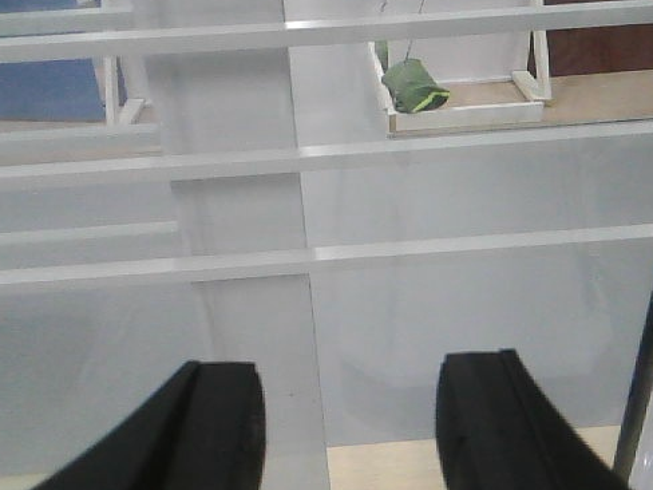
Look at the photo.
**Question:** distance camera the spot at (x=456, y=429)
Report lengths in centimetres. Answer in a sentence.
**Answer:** I'd say 9.9 cm.

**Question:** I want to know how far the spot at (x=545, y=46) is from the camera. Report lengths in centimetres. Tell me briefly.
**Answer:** Maybe 34.9 cm.

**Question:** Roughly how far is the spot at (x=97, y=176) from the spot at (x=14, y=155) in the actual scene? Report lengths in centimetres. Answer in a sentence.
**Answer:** It comes to 5.9 cm.

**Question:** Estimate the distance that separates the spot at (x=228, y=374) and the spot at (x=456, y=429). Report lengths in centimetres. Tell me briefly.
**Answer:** Looks like 3.8 cm.

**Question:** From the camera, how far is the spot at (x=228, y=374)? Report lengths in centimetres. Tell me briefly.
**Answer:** Around 11.2 cm.

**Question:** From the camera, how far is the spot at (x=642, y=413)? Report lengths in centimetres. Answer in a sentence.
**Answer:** Its depth is about 46.7 cm.

